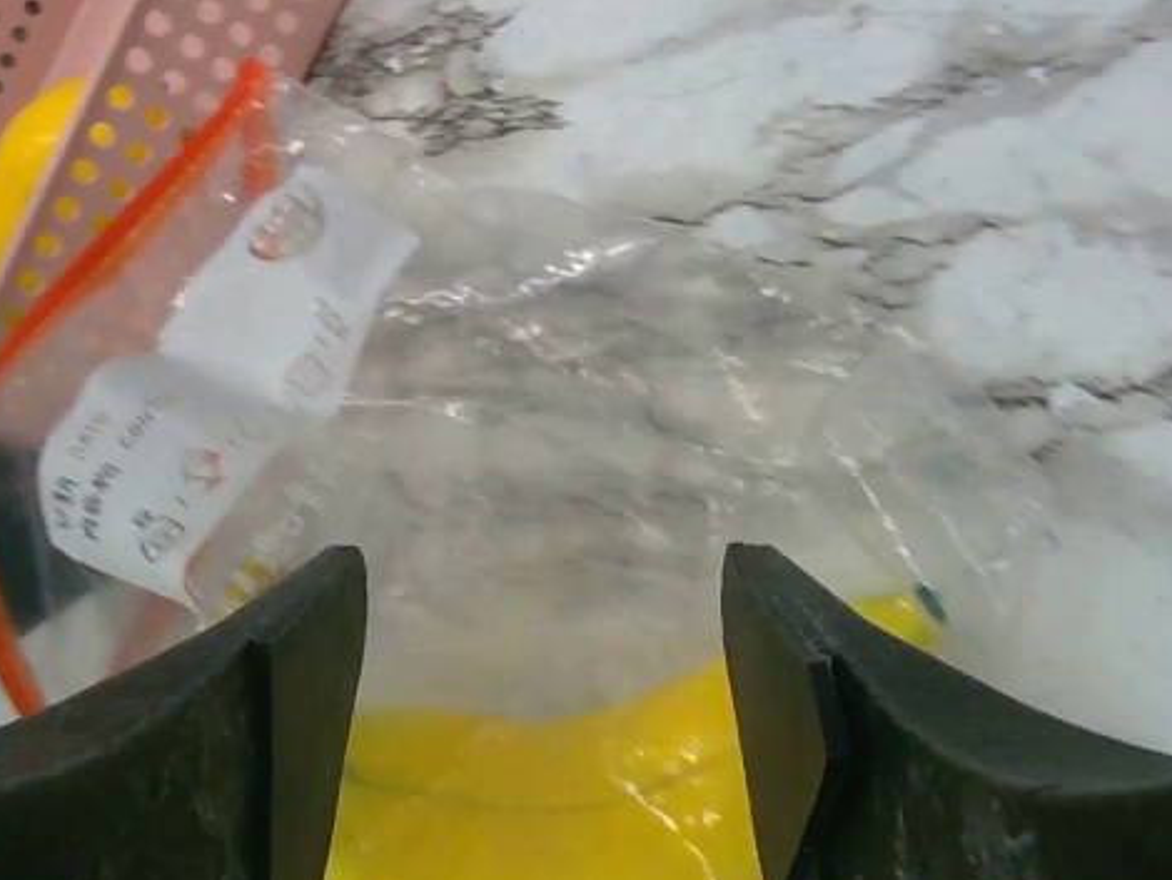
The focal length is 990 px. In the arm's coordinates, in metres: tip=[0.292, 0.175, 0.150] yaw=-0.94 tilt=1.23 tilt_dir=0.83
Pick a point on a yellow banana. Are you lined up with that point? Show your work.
Yellow banana: at (552, 853)
Going straight down, the gripper lands at: (806, 634)
Gap right in the picture ≈ -0.057 m
Gap up in the picture ≈ -0.054 m
Picture right, in the arm's axes = (cos(yaw), sin(yaw)) = (cos(-0.94), sin(-0.94)) = (0.590, -0.808)
Picture up, in the arm's axes = (-sin(yaw), cos(yaw)) = (0.808, 0.590)
Move = gap right * picture right + gap up * picture up = -0.057 * (0.590, -0.808) + (-0.054) * (0.808, 0.590) = (-0.077, 0.014) m
Goal = tip + move = (0.292, 0.175) + (-0.077, 0.014) = (0.215, 0.189) m
Distance to move = sqrt((-0.077)^2 + 0.014^2) = 0.078 m
Lined up (within 0.02 m)? 0.078 >= 0.02, so no
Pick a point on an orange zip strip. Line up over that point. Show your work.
Orange zip strip: at (175, 185)
Going straight down, the gripper lands at: (806, 634)
Gap right in the picture ≈ -0.125 m
Gap up in the picture ≈ 0.114 m
Picture right, in the arm's axes = (cos(yaw), sin(yaw)) = (cos(-0.94), sin(-0.94)) = (0.590, -0.808)
Picture up, in the arm's axes = (-sin(yaw), cos(yaw)) = (0.808, 0.590)
Move = gap right * picture right + gap up * picture up = -0.125 * (0.590, -0.808) + 0.114 * (0.808, 0.590) = (0.018, 0.168) m
Goal = tip + move = (0.292, 0.175) + (0.018, 0.168) = (0.310, 0.343) m
Distance to move = sqrt(0.018^2 + 0.168^2) = 0.169 m
Lined up before the move (within 0.02 m)? 0.169 >= 0.02, so no
